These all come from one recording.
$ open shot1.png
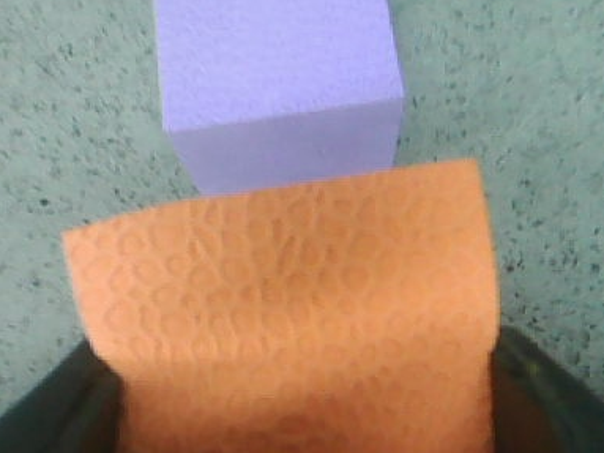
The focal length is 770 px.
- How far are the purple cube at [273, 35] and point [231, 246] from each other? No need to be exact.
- ~108 millimeters
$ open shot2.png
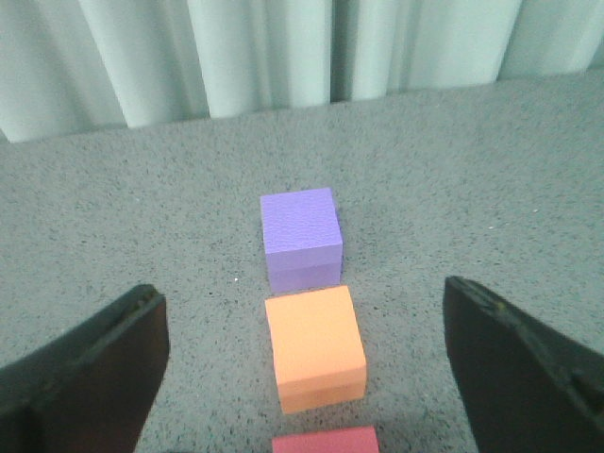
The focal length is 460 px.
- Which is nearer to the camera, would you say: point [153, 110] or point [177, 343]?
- point [177, 343]
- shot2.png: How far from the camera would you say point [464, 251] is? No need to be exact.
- ~423 millimeters
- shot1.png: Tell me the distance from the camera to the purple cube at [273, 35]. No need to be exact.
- ~198 millimeters
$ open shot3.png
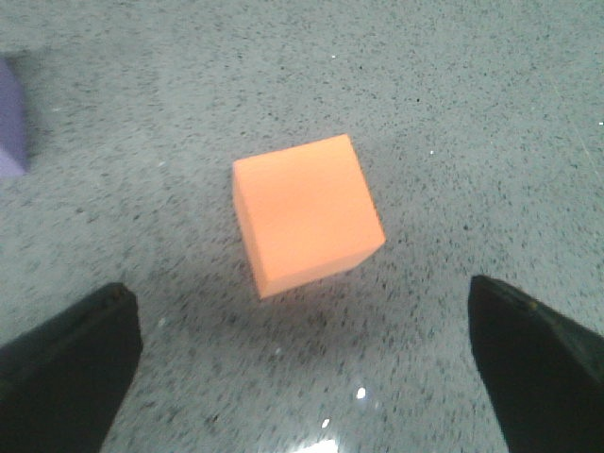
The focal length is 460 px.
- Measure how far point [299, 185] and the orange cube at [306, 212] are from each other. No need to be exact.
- ~14 millimeters
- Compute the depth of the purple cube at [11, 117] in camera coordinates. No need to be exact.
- ~250 millimeters
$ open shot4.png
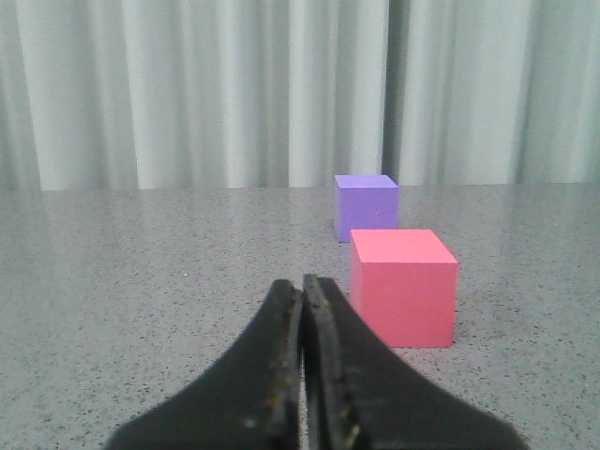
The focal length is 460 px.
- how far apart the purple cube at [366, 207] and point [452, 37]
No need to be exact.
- ~372 millimeters
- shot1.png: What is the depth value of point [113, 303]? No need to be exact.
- ~101 millimeters
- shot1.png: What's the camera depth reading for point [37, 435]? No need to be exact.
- ~85 millimeters
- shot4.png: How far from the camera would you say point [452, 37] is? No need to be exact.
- ~698 millimeters
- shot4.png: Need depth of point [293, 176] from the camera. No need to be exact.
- ~717 millimeters
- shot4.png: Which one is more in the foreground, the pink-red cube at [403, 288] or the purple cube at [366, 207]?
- the pink-red cube
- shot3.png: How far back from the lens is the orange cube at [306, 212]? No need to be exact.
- ~221 millimeters
